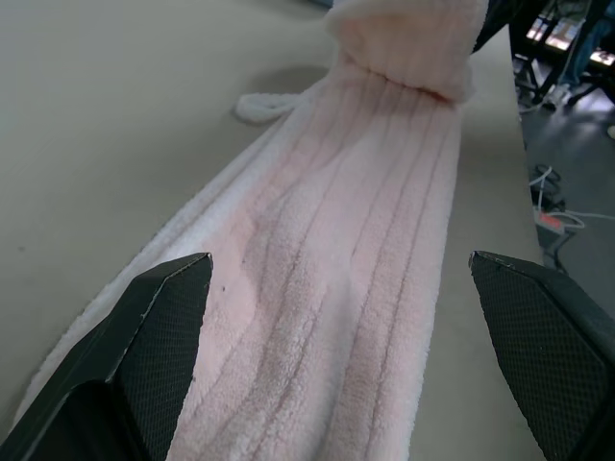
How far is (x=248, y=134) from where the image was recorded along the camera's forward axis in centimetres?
22.1

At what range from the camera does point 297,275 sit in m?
0.14

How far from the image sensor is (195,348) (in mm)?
89

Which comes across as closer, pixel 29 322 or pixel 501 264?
pixel 501 264

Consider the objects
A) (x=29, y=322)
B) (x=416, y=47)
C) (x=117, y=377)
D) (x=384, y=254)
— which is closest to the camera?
(x=117, y=377)

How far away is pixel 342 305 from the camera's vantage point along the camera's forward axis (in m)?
0.14

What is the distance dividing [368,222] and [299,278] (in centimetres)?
5.3

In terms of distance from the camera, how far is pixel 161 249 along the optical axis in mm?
151

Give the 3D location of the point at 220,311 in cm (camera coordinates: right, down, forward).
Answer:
(-3.0, 2.7, 12.9)

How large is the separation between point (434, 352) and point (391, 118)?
0.17m

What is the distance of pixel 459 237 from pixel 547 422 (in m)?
0.13

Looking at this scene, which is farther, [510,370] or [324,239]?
[324,239]

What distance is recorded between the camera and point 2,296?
5.04 inches

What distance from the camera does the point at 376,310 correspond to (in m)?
0.15

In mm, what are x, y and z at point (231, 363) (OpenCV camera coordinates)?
(-24, 41, 119)

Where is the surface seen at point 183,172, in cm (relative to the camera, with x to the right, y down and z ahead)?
(-6.2, -3.0, 18.8)

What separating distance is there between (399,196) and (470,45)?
0.12 meters

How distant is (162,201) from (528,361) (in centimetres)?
15.2

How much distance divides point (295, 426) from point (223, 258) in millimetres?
66

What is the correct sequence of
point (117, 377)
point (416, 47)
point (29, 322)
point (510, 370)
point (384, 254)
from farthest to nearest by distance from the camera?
point (416, 47), point (384, 254), point (29, 322), point (510, 370), point (117, 377)

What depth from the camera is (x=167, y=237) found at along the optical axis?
0.16 meters

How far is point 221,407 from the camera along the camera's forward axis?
4.31 inches
